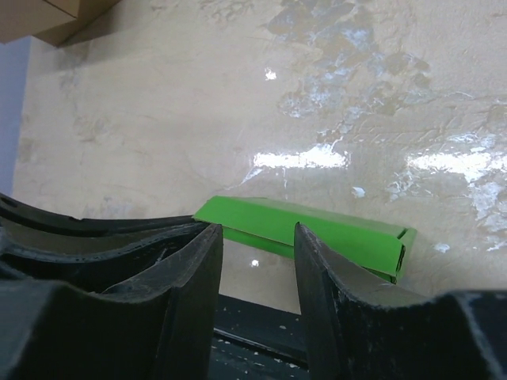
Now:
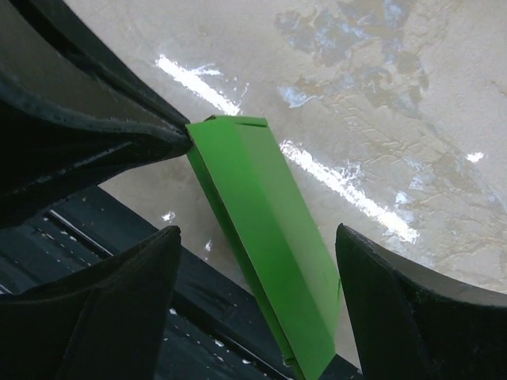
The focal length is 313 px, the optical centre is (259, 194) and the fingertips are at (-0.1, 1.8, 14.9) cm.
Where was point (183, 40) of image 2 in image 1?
[229, 164]
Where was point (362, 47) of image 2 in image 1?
[350, 79]
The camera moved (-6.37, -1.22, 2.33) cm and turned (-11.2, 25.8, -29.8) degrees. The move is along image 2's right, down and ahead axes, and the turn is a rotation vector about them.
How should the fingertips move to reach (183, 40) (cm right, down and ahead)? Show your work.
Match in image 1: (229, 164)
Lens distortion: small
With the camera's turn undone = (229, 164) rotated by (11.2, -25.8, 29.8) degrees = (113, 38)
Shift in x = 113 - 183 = -70 px
Pixels from centre = 113 - 259 = -146 px
Depth = (focal length * move right - pixels from centre * move ahead) / shift = (313 * (-6.37) - (-146) * 2.33) / (-70) = (-1993.81 - (-340.18)) / (-70) = -1653.63 / (-70) = 23.6 cm
Right of the camera ≈ -5.8 cm
Down from the camera ≈ -11.8 cm
Offset = (right, down, depth) - fingertips = (-5.8, -11.8, 23.6) - (-0.1, 1.8, 14.9) = (-5.7, -13.6, 8.7) cm
Is that point where the fingertips would close? no
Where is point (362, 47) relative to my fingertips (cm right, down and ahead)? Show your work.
Match in image 1: (350, 79)
Lens distortion: small
With the camera's turn undone = (350, 79) rotated by (11.2, -25.8, 29.8) degrees = (275, 43)
Shift in x = 275 - 362 = -87 px
Pixels from centre = 275 - 259 = 16 px
Depth = (focal length * move right - pixels from centre * move ahead) / shift = (313 * (-6.37) - 16 * 2.33) / (-87) = (-1993.81 - 37.28) / (-87) = -2031.09 / (-87) = 23.3 cm
Right of the camera ≈ 7.7 cm
Down from the camera ≈ -11.1 cm
Offset = (right, down, depth) - fingertips = (7.7, -11.1, 23.3) - (-0.1, 1.8, 14.9) = (7.8, -12.9, 8.4) cm
Is that point where the fingertips would close? no
